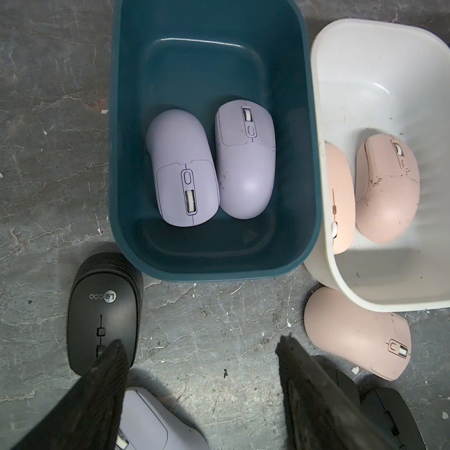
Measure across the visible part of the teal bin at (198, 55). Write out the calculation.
Actual span ≈ 16.4 cm
Edge pixels: (110, 140), (316, 140)
Span in pixels = 316 − 110 = 206 px
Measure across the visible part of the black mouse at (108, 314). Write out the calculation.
Actual span ≈ 5.7 cm
Edge pixels: (68, 310), (139, 318)
Span in pixels = √((139 − 68)² + (318 − 310)²) = 71 px
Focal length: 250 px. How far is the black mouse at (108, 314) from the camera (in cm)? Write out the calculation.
Depth = focal length × actual span / span in pixels = 250 × 5.7 / 71 = 20.1 cm
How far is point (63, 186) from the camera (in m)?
0.24
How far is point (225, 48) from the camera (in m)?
0.28
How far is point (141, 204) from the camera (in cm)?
24.4
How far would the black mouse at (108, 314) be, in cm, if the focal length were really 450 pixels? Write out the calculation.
Depth = focal length × actual span / span in pixels = 450 × 5.7 / 71 = 36.1 cm
